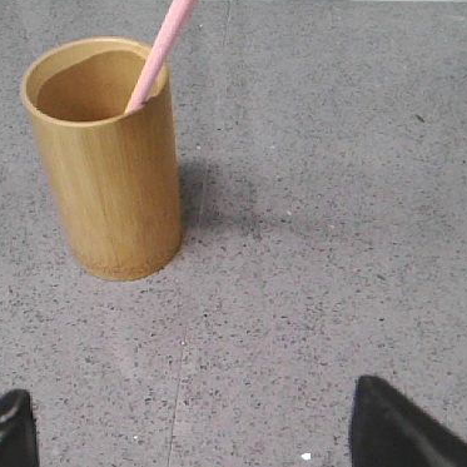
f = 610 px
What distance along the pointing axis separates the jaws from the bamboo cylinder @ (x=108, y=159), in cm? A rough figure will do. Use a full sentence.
In the gripper's forward direction, the gap from the tips to the bamboo cylinder @ (x=108, y=159) measures 22 centimeters.
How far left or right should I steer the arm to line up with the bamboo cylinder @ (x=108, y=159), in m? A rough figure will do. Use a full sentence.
The off-center distance of the bamboo cylinder @ (x=108, y=159) from the gripper centerline is 0.05 meters to the left.
